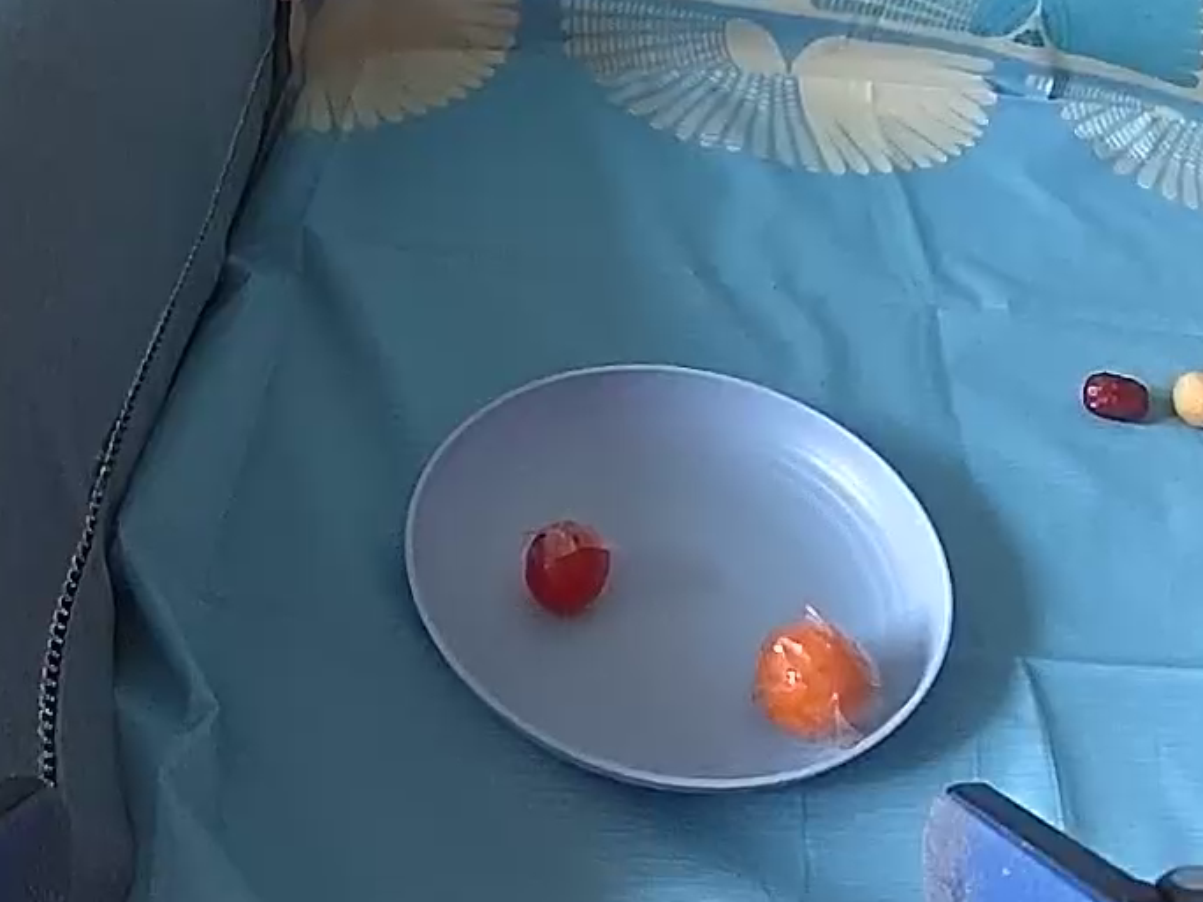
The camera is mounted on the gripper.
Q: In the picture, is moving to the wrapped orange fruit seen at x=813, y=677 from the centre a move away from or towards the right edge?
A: Towards
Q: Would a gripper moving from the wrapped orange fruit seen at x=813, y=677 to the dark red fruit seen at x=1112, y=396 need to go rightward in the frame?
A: Yes
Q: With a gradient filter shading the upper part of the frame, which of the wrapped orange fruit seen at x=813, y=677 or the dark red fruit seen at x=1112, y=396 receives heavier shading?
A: The dark red fruit
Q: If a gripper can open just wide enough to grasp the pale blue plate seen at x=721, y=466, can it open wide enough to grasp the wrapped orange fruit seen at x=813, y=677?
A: Yes
